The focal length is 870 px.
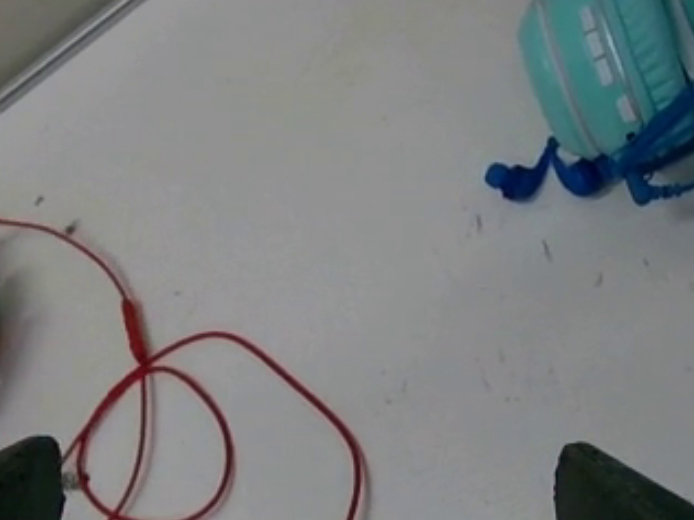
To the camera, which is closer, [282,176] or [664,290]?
[664,290]

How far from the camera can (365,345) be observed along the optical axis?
406 mm

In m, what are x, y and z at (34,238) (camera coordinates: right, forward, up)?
(-0.205, 0.566, 0.014)

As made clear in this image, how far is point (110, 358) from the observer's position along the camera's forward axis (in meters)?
0.487

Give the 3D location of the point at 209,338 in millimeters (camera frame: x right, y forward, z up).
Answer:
(-73, 455, -42)

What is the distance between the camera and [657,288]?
0.348 m

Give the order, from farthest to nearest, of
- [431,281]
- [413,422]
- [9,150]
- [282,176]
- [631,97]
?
[9,150], [282,176], [431,281], [413,422], [631,97]

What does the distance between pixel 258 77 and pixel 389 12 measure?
0.285 feet

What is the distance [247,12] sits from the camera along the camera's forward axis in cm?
54.9

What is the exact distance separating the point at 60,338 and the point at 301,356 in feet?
0.579

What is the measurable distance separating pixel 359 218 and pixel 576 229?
4.41 inches

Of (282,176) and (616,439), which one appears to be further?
(282,176)

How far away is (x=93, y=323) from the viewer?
0.504 meters

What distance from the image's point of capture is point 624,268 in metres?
0.358

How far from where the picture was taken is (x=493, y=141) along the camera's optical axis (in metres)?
0.417

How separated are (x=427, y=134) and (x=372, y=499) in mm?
182

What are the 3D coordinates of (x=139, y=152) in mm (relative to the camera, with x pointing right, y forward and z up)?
(-130, 547, 66)

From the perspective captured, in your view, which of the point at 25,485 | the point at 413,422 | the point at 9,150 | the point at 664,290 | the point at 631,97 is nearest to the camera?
the point at 25,485

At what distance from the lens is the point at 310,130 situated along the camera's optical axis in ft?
1.574

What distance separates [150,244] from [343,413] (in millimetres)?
178

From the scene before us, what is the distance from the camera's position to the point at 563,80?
1.093ft

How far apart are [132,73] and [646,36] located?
36.6 centimetres

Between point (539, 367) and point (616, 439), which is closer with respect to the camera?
point (616, 439)
